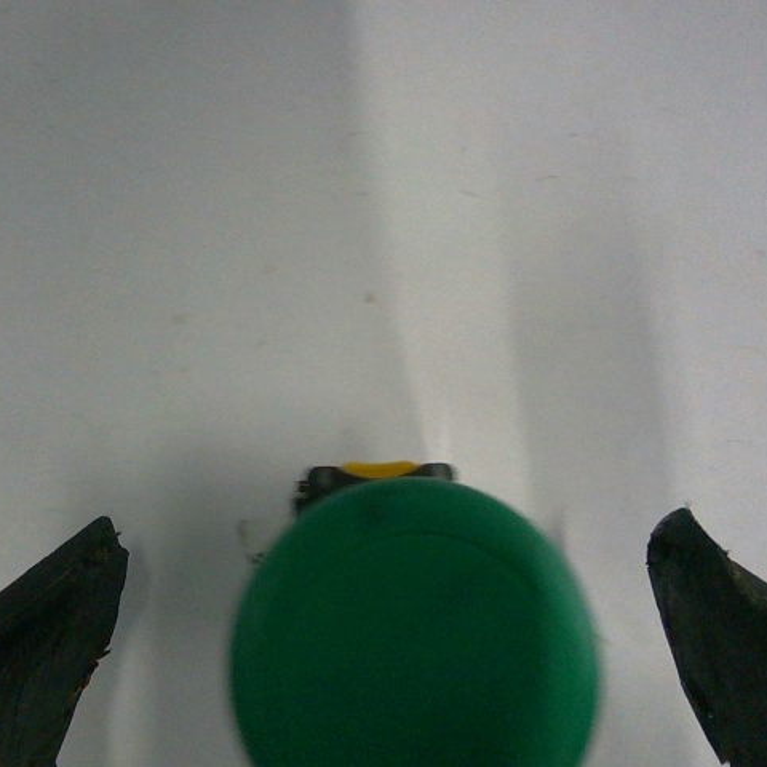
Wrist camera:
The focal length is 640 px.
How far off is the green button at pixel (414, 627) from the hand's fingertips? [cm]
Straight-line range from the fingertips to the green button at pixel (414, 627): 3.2 cm.
